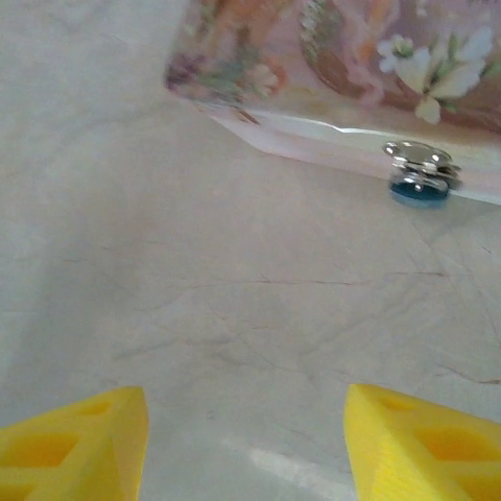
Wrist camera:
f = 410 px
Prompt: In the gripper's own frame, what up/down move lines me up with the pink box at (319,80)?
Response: 6.2 centimeters up.

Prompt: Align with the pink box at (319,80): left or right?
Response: Right.

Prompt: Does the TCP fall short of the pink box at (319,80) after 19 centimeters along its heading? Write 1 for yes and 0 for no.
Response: 0

